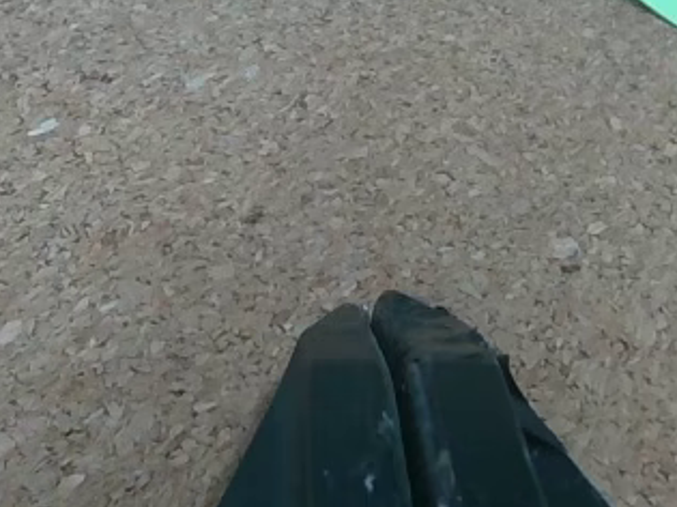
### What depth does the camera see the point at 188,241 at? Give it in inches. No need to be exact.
4 in.

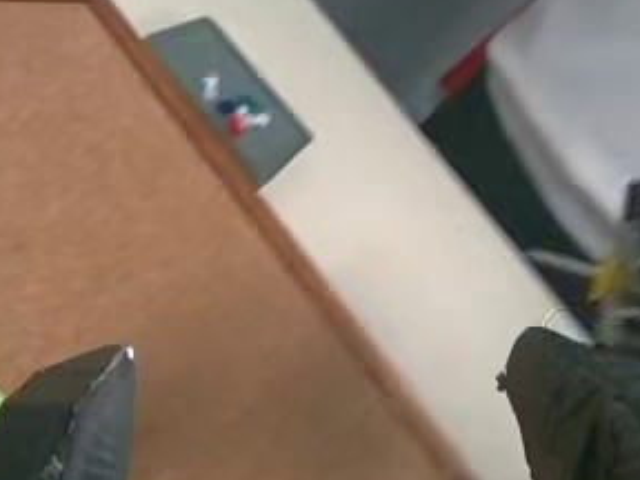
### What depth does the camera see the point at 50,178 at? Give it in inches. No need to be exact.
11 in.

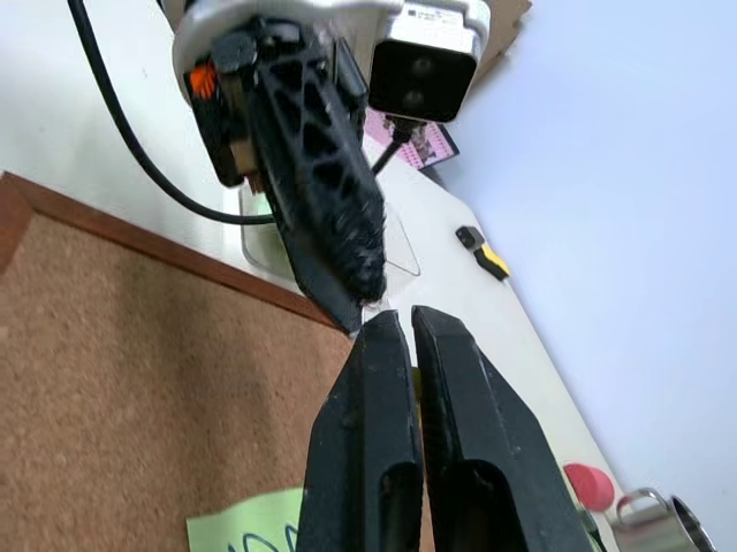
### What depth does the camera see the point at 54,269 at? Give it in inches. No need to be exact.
8 in.

